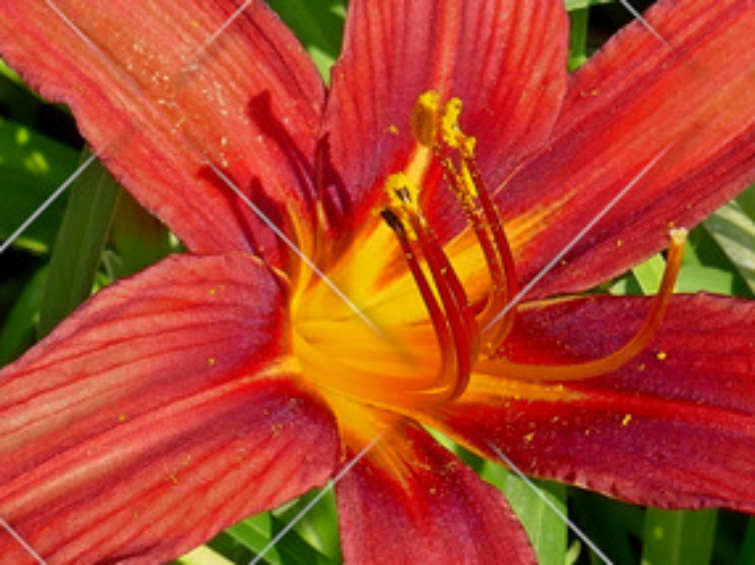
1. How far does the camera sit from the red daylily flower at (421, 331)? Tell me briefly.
282 millimeters, roughly.
